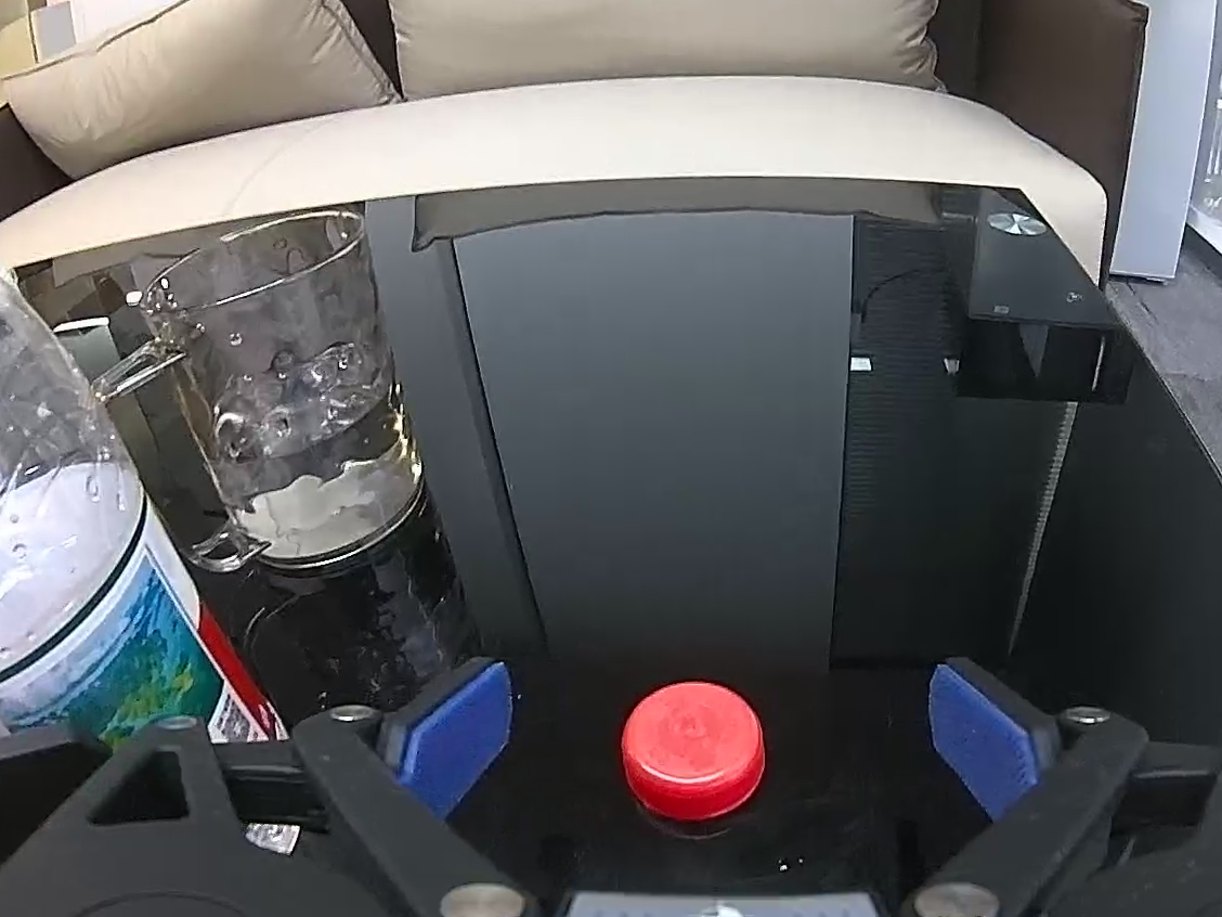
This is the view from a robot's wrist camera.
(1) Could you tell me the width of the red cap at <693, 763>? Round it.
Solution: About 3 centimetres
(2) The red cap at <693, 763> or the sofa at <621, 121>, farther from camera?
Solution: The sofa
